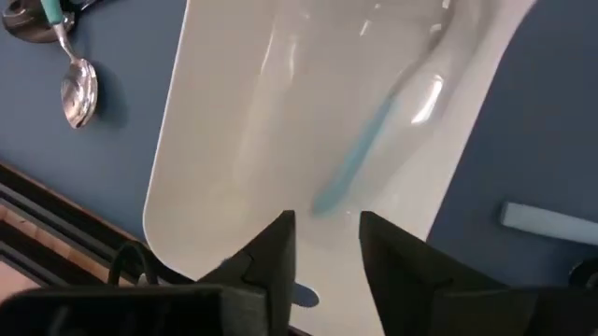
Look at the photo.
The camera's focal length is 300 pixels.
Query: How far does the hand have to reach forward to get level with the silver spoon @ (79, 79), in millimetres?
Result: Around 158 millimetres.
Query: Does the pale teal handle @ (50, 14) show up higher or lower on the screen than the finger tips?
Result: Higher.
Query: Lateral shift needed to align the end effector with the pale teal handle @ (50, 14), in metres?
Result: Left 0.21 metres.
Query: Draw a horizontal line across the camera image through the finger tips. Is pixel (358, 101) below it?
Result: No.
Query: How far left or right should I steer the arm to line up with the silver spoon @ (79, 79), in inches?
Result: Left 8 inches.
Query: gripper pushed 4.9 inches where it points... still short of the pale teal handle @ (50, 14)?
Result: Yes.
